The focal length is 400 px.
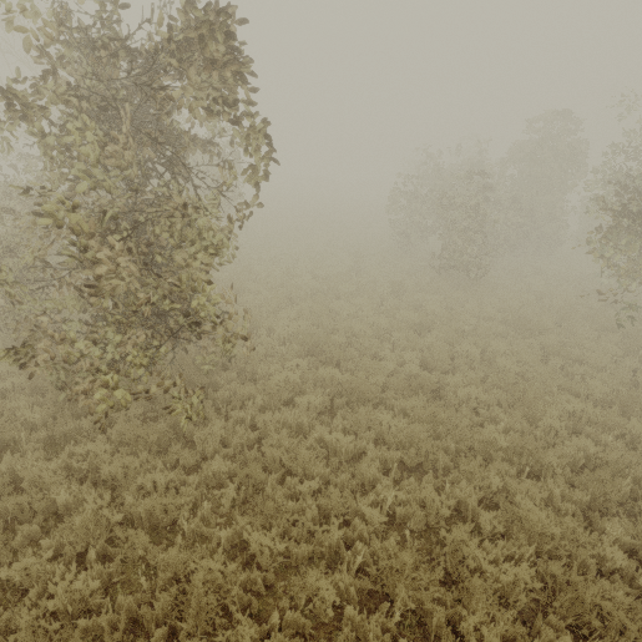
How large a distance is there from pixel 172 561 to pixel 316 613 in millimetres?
1796

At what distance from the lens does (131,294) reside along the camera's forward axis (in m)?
5.70

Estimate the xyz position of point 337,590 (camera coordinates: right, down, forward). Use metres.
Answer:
(0.18, 3.24, 4.94)

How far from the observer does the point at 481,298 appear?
1556 cm

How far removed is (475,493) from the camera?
653 centimetres

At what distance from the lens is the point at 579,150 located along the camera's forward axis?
19.4m

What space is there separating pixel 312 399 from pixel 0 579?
5140mm

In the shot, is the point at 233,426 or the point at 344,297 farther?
the point at 344,297

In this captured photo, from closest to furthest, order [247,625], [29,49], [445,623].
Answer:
1. [29,49]
2. [247,625]
3. [445,623]

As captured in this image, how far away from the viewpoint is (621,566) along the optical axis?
563 cm

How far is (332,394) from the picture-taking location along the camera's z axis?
8222 millimetres

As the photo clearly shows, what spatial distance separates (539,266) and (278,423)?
17.9 m

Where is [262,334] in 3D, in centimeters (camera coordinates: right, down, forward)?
(-169, 38, 1124)

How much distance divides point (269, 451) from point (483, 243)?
1348cm

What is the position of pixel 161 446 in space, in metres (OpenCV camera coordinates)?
(-2.81, 2.20, 6.87)

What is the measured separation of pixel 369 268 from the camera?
16953mm

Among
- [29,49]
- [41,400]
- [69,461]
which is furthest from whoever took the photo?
[41,400]

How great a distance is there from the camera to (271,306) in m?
12.4

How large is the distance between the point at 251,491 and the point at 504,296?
1211cm

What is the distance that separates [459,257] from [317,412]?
11.3m

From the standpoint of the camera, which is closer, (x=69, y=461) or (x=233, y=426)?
(x=69, y=461)

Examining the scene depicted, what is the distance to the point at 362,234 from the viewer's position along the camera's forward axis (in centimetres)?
2486

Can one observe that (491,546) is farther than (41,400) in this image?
No
